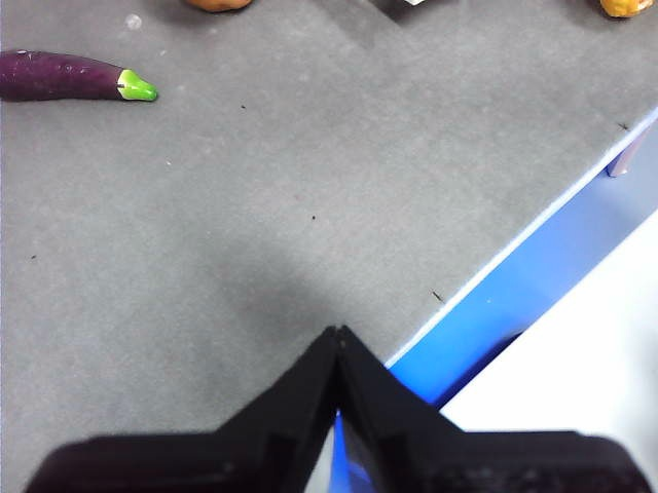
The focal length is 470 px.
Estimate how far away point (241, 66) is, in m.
0.443
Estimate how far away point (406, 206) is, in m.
0.369
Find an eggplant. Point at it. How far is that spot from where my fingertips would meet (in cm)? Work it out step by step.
Where the fingertips would meet: at (340, 359), depth ~ 12.3 cm
Eggplant: at (33, 76), depth ~ 41.8 cm
Forward = object depth - fingertip depth = 41.8 - 12.3 = 29.5 cm
Right of the fingertips ~ -27.2 cm
Down from the fingertips ~ -18.2 cm
Straight-line distance = sqrt(forward**2 + right**2 + down**2) = sqrt(29.5**2 + (-27.2)**2 + (-18.2)**2) = 44.1 cm
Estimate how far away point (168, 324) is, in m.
0.349
